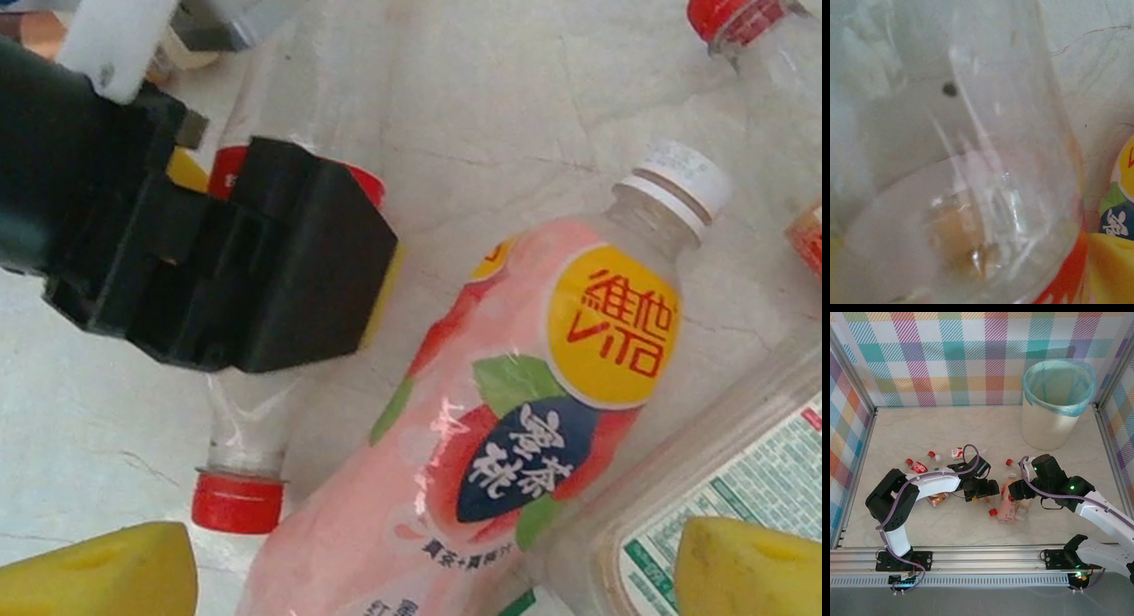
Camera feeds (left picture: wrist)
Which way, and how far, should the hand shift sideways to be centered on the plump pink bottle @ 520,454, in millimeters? right: 25mm
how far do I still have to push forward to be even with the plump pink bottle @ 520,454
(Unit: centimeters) 8.6cm
